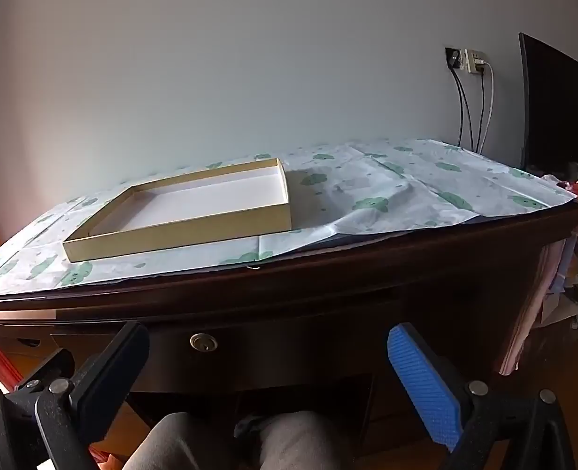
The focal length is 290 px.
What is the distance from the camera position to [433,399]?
68 mm

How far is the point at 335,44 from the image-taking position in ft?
2.199

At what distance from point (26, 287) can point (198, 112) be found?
2.036ft

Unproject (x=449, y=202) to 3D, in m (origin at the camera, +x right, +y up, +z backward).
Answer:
(0.204, 0.041, -0.324)

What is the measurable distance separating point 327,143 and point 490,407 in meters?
0.802

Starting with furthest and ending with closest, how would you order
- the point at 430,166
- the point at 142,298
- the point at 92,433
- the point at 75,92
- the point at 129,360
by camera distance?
the point at 75,92 → the point at 430,166 → the point at 142,298 → the point at 129,360 → the point at 92,433

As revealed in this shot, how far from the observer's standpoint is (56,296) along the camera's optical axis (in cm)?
24.8

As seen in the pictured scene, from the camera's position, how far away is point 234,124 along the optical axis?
74.3cm

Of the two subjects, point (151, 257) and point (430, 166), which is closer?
point (151, 257)

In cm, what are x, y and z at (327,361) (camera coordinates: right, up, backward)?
(4.5, -14.4, -30.9)

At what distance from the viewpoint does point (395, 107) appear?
0.759 metres

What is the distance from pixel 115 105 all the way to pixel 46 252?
51.9 cm

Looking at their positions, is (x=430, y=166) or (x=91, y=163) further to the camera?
(x=91, y=163)

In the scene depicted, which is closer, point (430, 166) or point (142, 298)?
point (142, 298)

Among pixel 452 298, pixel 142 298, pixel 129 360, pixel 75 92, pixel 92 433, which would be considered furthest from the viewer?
pixel 75 92

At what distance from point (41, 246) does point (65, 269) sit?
0.198 metres

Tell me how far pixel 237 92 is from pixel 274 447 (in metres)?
0.787

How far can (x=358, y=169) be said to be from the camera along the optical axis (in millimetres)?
507

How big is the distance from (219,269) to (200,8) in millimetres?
744

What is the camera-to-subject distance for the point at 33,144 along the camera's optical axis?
65.5 centimetres

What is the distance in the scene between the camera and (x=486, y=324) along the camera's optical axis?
0.347 metres

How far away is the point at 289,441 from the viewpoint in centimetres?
32.4

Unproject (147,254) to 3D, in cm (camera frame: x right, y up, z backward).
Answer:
(-16.3, -2.2, -30.6)
